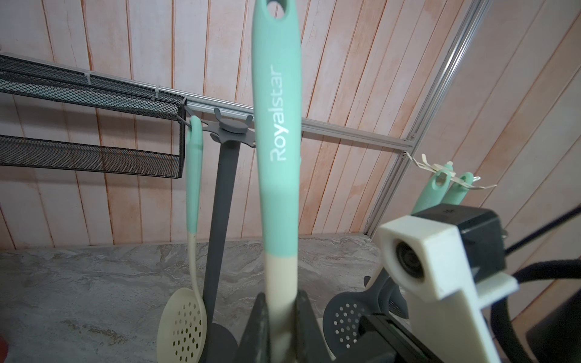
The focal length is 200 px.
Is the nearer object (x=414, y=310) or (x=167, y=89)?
(x=414, y=310)

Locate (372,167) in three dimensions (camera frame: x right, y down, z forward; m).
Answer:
(0.323, -0.063, 0.754)

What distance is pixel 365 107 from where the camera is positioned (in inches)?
24.96

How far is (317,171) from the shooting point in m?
0.678

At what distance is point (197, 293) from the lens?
25.3cm

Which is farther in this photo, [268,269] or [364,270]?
[364,270]

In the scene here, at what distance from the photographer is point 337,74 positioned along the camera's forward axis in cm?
56.0

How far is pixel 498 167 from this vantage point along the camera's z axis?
544mm

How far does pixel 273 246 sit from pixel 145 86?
0.473 metres

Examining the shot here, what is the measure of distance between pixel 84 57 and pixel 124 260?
1.352ft

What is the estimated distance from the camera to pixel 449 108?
2.126ft

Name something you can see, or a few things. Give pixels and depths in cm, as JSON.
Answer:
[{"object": "teal handle", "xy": [276, 109], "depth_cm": 6.2}, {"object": "dark grey utensil rack", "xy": [231, 129], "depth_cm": 18.3}]

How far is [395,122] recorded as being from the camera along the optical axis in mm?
692

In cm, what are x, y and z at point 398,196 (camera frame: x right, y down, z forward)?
(43.6, 4.0, 78.5)

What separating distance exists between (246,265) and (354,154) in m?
0.482

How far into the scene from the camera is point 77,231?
502 mm

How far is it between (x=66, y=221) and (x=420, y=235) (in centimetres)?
70.6
